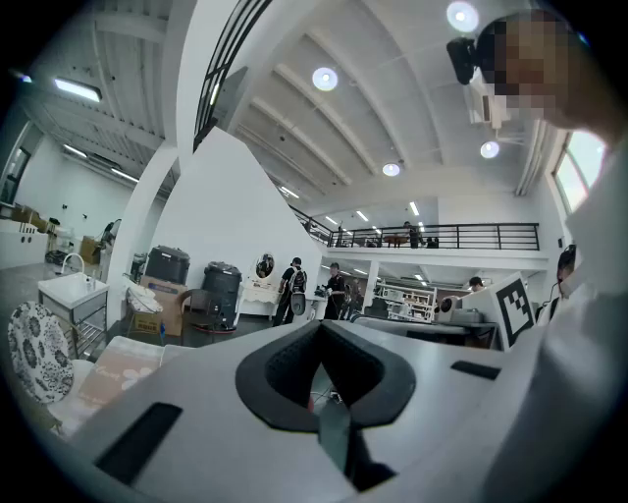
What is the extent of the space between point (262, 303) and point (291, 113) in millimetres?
5837

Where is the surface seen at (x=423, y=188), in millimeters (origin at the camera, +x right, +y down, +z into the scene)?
(4087, -2378, 4740)

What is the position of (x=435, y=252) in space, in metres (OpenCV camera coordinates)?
(3.538, 0.091, 3.755)

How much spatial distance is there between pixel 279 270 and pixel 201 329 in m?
1.997

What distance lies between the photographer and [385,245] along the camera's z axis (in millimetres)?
5707

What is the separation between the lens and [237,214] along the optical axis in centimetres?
263.1

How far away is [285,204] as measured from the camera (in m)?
3.429

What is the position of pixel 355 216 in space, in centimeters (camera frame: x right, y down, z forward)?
(220.5, -189.9, 817.4)

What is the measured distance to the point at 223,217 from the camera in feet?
7.987

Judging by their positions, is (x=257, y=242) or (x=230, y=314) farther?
(x=257, y=242)

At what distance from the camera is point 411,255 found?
4.256 meters

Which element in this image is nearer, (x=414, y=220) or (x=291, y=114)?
(x=291, y=114)

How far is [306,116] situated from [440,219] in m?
5.850

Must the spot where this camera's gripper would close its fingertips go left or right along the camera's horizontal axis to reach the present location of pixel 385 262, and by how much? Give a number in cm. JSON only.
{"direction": "right", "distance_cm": 241.0}

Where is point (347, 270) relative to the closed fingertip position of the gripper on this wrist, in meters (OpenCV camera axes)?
(1.695, 1.089, 7.902)

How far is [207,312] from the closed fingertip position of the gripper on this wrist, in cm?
220.7

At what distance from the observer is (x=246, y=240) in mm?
2799

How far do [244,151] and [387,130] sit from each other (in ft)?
13.417

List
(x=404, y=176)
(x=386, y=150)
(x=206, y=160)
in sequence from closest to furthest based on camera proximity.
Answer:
1. (x=206, y=160)
2. (x=386, y=150)
3. (x=404, y=176)

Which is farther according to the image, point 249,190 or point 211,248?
point 249,190

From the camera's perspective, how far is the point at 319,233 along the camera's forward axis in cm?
681.1

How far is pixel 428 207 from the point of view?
5.601 meters

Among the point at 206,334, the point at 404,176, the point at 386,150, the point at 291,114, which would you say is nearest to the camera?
the point at 206,334

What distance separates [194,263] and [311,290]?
301.8cm

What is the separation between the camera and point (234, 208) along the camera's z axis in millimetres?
2570

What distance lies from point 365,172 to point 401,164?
5.610 ft

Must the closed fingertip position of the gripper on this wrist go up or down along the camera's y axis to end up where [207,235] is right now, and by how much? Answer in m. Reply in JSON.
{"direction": "up", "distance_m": 0.311}
